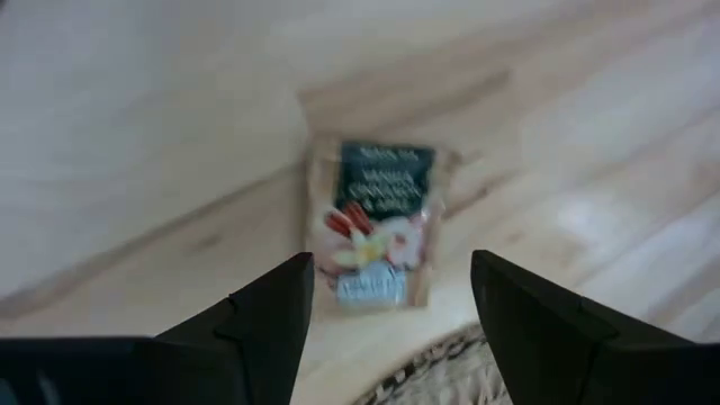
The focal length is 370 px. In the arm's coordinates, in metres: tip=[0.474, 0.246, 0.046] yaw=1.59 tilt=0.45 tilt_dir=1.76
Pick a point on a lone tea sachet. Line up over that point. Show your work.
Lone tea sachet: at (371, 222)
Going straight down, the gripper lands at: (348, 232)
Offset right in the picture ≈ 0.010 m
Offset up in the picture ≈ 0.003 m
Picture right, in the arm's axes = (cos(yaw), sin(yaw)) = (cos(1.59), sin(1.59)) = (-0.019, 1.000)
Picture up, in the arm's axes = (-sin(yaw), cos(yaw)) = (-1.000, -0.019)
Move = offset right * picture right + offset up * picture up = 0.010 * (-0.019, 1.000) + 0.003 * (-1.000, -0.019) = (-0.003, 0.010) m
Target = tip + move = (0.474, 0.246) + (-0.003, 0.010) = (0.471, 0.256) m
Length of the move = sqrt((-0.003)^2 + 0.010^2) = 0.010 m
Lined up already (within 0.02 m)? 0.010 < 0.02, so yes
